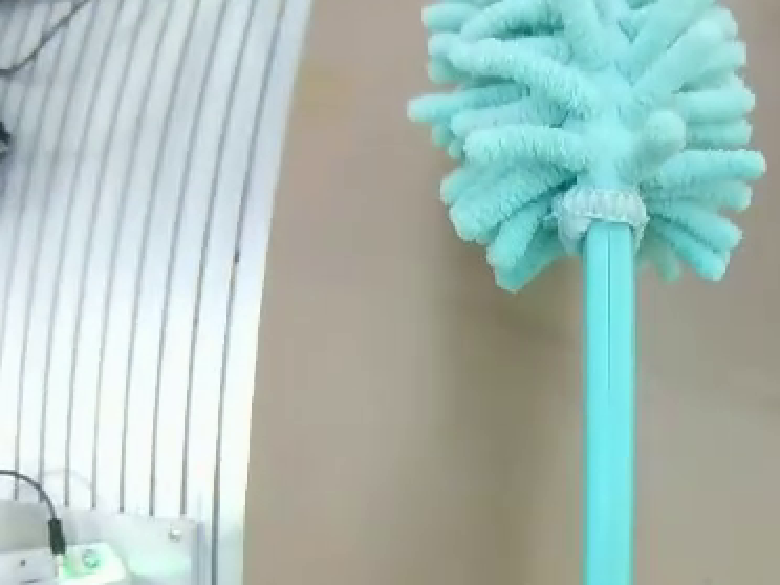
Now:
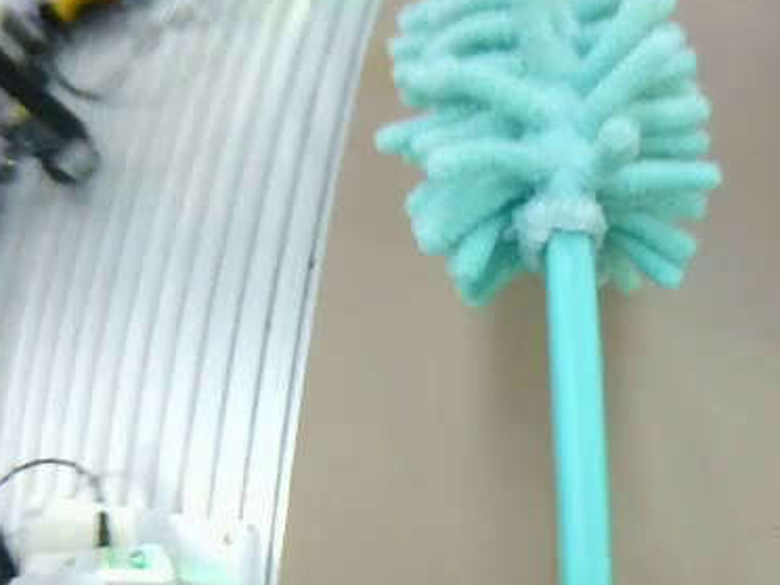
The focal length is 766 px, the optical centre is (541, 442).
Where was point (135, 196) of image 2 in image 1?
[51, 184]
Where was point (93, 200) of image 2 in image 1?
[8, 186]
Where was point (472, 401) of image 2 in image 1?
[415, 430]
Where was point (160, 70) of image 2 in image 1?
[69, 46]
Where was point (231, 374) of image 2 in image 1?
[163, 369]
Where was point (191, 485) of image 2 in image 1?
[132, 479]
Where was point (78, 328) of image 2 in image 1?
[3, 322]
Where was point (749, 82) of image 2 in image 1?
hidden
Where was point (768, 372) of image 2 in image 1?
[686, 406]
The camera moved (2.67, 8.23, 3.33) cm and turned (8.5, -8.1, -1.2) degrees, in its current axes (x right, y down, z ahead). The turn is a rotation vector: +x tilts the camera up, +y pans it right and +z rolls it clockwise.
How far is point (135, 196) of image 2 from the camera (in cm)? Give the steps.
Same point in image 1: (51, 184)
Lens distortion: too large to triangulate
Depth: about 65.0 cm
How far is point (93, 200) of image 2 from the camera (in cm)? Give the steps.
Same point in image 1: (8, 186)
Lens distortion: too large to triangulate
Depth: about 66.1 cm
